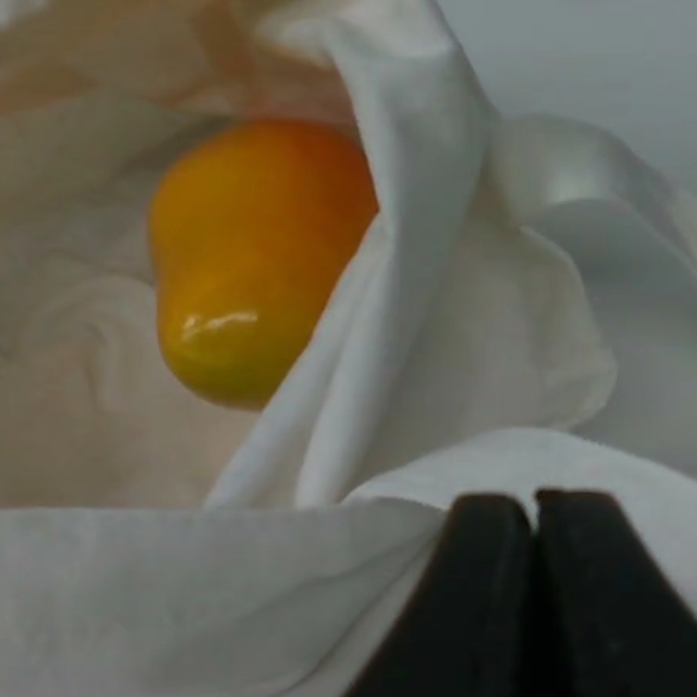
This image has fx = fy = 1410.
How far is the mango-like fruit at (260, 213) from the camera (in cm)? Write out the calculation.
Physical span ≈ 7.6 cm
Edges: (176, 374), (310, 120)
Apparent span = √((310 - 176)² + (374 - 120)²) = 287 px
Depth = focal length × physical span / apparent span = 1410 × 7.6 / 287 = 37.3 cm
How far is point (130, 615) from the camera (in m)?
0.269
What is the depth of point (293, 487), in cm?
29.2
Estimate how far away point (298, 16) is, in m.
0.348
